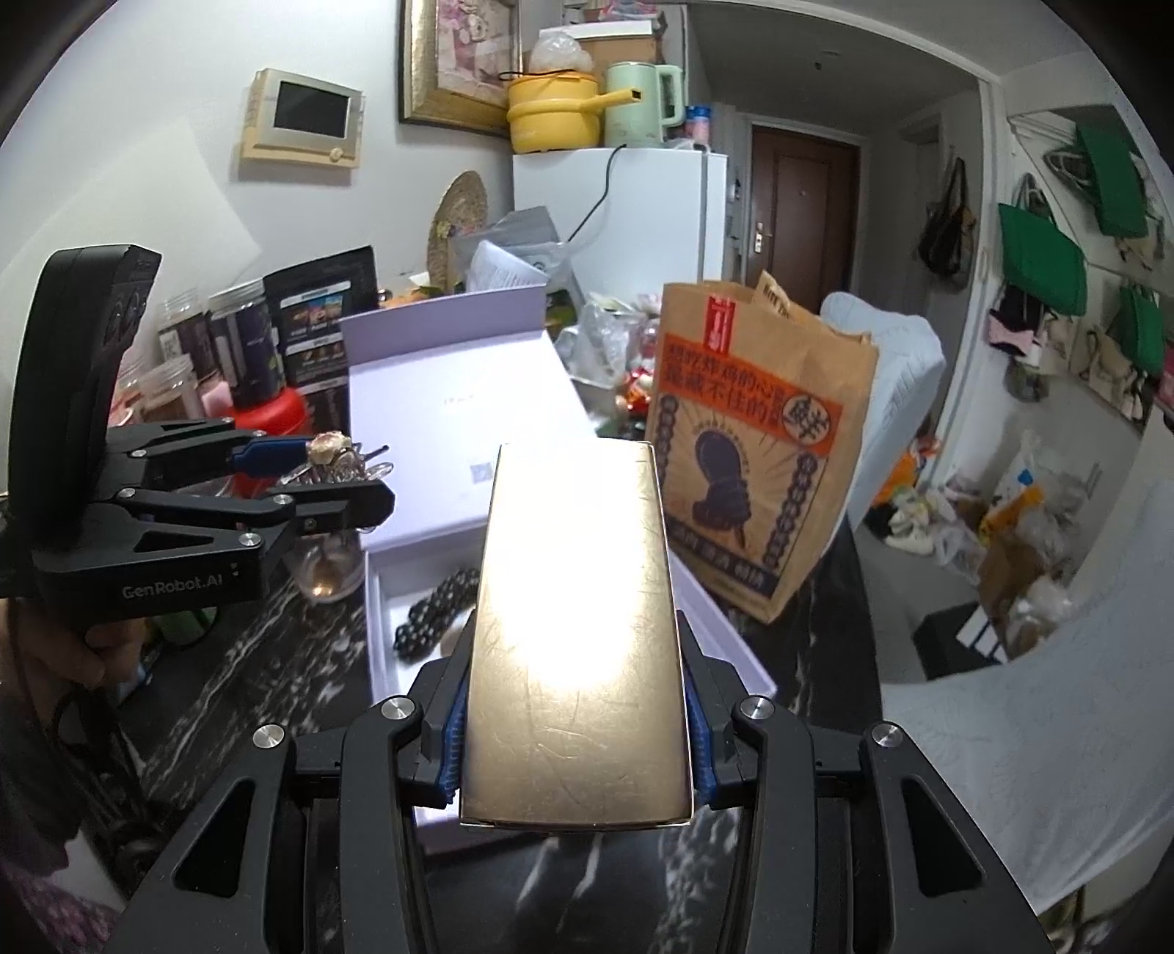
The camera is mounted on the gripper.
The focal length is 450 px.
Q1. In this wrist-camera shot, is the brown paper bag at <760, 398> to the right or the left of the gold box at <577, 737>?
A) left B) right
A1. B

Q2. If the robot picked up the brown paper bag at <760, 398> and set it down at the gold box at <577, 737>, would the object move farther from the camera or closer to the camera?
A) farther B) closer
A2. B

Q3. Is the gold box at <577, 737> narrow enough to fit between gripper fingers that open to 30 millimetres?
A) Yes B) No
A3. B

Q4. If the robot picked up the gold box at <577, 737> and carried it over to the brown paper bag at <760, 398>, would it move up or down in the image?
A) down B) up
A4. B

